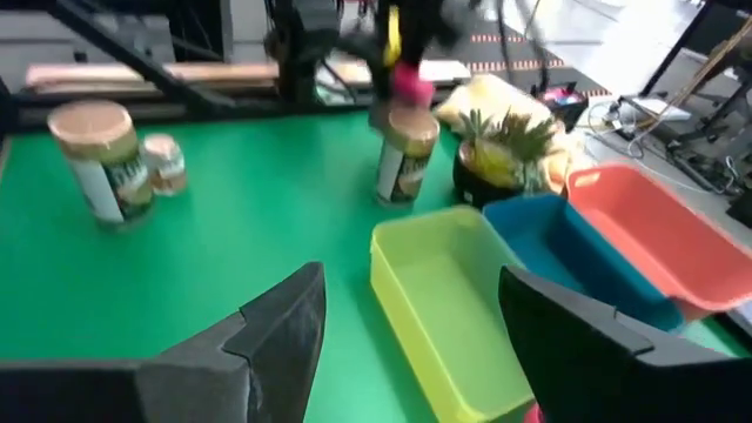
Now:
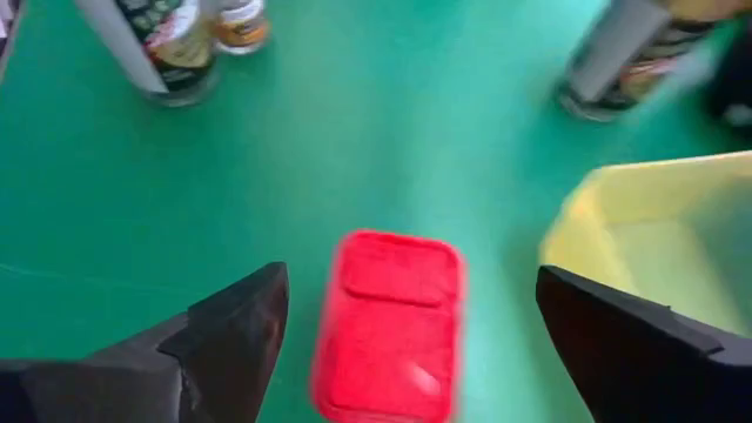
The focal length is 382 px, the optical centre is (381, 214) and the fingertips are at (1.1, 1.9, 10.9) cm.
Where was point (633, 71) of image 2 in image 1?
[402, 180]
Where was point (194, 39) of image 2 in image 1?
[145, 186]
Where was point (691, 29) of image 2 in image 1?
[418, 160]
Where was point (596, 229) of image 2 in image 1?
[388, 267]
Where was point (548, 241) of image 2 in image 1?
[372, 276]
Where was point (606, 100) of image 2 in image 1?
[397, 197]
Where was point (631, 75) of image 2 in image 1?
[402, 183]
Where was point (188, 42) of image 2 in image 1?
[141, 188]
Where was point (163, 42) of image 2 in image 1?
[128, 188]
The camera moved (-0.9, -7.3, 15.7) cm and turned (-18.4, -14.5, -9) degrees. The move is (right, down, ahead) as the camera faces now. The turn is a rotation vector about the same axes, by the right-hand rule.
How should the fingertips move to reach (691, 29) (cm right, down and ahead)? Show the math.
In image 1: (418, 160)
Lens distortion: small
Without the rotation = (418, 160) rotated by (18.4, 14.5, 9) degrees = (551, 32)
Shift in x = 551 - 691 = -140 px
Pixels from centre = 551 - 381 = 170 px
Depth = (focal length * move right - pixels from centre * move ahead) / shift = (382 * (-0.9) - 170 * 15.7) / (-140) = (-343.8 - 2669) / (-140) = -3012.8 / (-140) = 21.5 cm
Right of the camera ~ 17.7 cm
Down from the camera ~ -10.5 cm
Offset = (right, down, depth) - fingertips = (17.7, -10.5, 21.5) - (1.1, 1.9, 10.9) = (16.6, -12.4, 10.6) cm
Between the fingers? no
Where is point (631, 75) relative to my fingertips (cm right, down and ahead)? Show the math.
In image 1: (402, 183)
Lens distortion: small
Without the rotation = (402, 183) rotated by (18.4, 14.5, 9) degrees = (525, 59)
Shift in x = 525 - 631 = -106 px
Pixels from centre = 525 - 381 = 144 px
Depth = (focal length * move right - pixels from centre * move ahead) / shift = (382 * (-0.9) - 144 * 15.7) / (-106) = (-343.8 - 2260.8) / (-106) = -2604.6 / (-106) = 24.6 cm
Right of the camera ~ 16.3 cm
Down from the camera ~ -9.0 cm
Offset = (right, down, depth) - fingertips = (16.3, -9.0, 24.6) - (1.1, 1.9, 10.9) = (15.2, -10.9, 13.7) cm
Between the fingers? no
